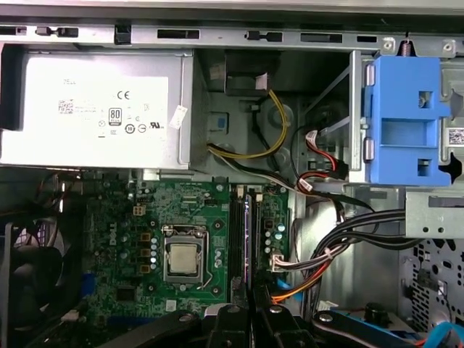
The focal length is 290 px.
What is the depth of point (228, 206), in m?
0.331
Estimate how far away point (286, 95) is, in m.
0.336
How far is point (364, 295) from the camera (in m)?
0.349
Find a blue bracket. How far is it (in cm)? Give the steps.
Pixel: (407, 112)
Endpoints: (406, 57), (408, 185)
Size in pixels = √((408 − 406)² + (185 − 57)²) = 128 px
True size ≈ 8.0 cm
Distance from the camera = focal length × true size ÷ size in pixels = 290 × 8.0 ÷ 128 = 18.1 cm
